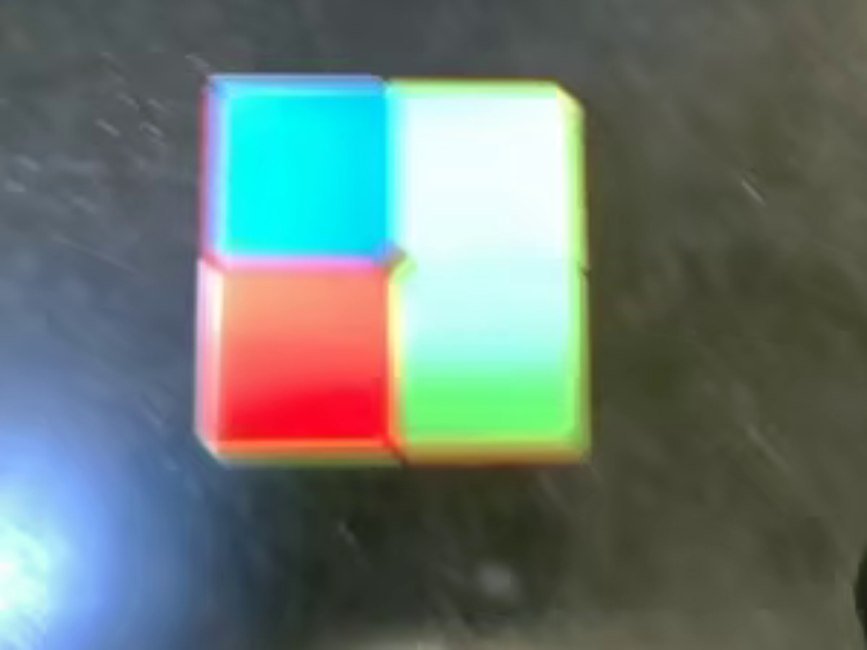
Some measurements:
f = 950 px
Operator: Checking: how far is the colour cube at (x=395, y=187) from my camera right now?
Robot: Approximately 131 millimetres.
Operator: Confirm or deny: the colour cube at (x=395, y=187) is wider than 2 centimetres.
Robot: Yes.
